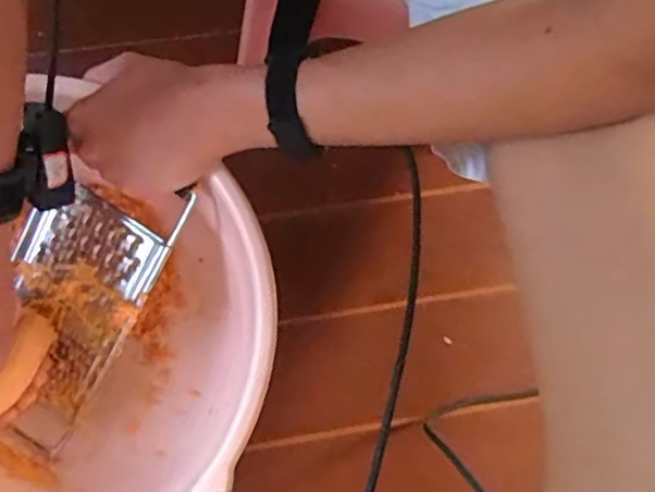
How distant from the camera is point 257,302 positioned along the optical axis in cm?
43.9

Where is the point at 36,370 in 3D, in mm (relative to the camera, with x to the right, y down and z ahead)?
(-217, 93, 478)

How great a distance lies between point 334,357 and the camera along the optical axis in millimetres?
581

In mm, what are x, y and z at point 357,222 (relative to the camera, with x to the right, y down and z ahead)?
(27, -22, 605)

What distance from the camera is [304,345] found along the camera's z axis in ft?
1.91

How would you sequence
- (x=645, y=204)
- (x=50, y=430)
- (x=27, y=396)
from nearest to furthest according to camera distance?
(x=645, y=204) < (x=27, y=396) < (x=50, y=430)

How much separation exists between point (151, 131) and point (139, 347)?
21.2 cm

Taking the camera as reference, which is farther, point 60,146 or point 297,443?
point 297,443

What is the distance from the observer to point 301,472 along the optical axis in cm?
55.7

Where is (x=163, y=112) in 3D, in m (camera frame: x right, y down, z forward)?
(-0.109, -0.088, 0.430)

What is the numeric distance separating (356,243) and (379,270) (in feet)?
0.11

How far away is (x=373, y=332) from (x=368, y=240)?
0.08 m

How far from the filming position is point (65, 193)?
0.45 m

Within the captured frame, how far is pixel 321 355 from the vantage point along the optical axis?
0.58m

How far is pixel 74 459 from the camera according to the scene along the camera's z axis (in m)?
0.54

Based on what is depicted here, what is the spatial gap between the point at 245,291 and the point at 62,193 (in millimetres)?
144

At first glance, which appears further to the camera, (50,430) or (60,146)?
(50,430)

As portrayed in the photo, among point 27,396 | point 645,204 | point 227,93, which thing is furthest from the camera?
point 27,396

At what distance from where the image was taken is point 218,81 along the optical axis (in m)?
0.41

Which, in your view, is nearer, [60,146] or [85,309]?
[60,146]

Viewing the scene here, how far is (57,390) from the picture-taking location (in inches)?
20.50

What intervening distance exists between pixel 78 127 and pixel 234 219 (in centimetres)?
12.3

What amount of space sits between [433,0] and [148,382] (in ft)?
1.23
